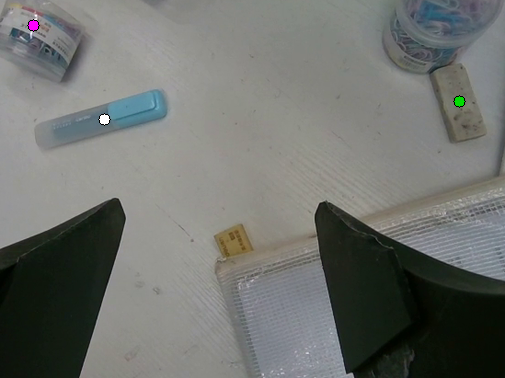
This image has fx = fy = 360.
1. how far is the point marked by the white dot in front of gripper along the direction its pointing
Approx. 5.4 inches
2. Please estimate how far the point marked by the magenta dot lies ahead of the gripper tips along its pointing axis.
Approx. 7.2 inches
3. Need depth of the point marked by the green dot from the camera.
Approx. 9.9 inches
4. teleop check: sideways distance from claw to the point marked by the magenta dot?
Left by 6.0 inches
